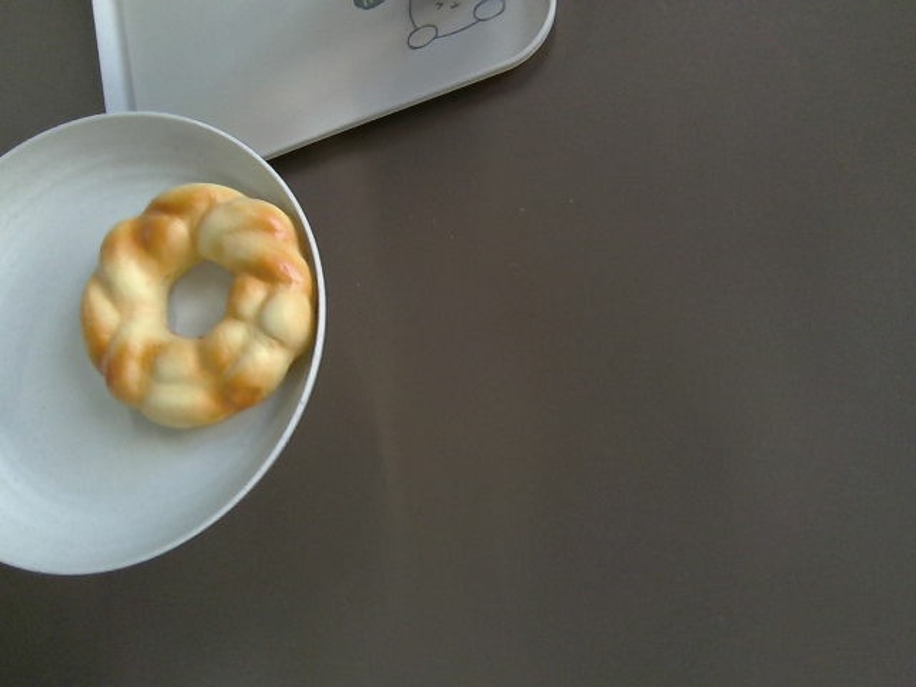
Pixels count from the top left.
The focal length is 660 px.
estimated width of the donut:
9 cm
